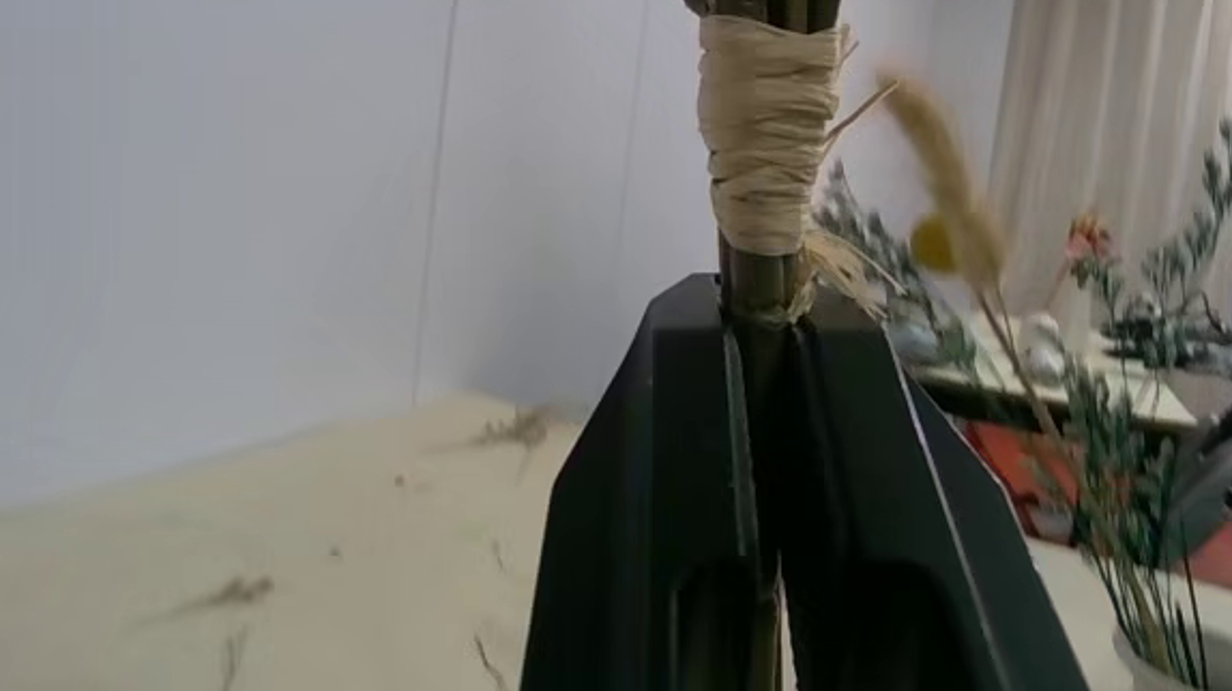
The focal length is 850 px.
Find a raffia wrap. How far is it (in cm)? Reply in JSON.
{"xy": [771, 138], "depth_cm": 7.6}
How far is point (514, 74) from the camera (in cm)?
81.7
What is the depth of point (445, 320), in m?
0.786
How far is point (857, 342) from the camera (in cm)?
7.5
